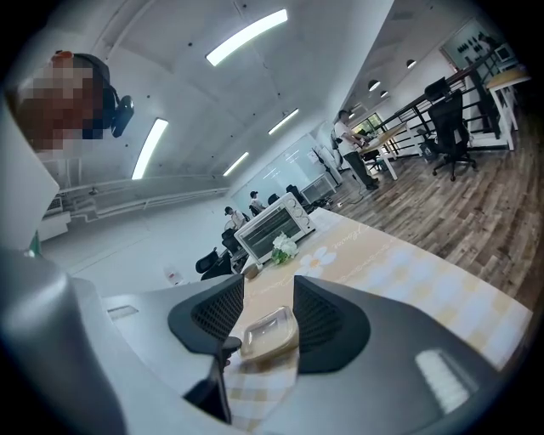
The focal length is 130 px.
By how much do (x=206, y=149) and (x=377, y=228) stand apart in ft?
15.251

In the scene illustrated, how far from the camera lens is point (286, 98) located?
11.604 feet

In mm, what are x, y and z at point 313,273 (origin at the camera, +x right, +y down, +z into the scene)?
(153, 212, 404)

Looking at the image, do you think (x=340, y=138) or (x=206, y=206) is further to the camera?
(x=206, y=206)

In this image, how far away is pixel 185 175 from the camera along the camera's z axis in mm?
2997

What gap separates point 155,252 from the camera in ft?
7.238

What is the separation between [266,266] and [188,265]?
2.926 m

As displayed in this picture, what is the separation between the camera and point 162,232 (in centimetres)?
261.0

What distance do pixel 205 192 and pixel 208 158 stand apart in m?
1.231

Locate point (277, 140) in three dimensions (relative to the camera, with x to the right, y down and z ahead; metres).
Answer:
(0.331, -2.790, 4.555)

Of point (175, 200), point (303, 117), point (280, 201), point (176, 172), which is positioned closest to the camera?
point (280, 201)

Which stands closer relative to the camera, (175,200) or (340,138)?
(340,138)

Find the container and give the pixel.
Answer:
(270, 332)

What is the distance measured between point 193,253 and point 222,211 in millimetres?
2188

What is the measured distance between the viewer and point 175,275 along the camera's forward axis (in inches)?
90.40

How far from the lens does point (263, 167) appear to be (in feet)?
16.139

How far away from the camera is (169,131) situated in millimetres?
2103

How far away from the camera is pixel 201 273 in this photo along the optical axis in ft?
3.628
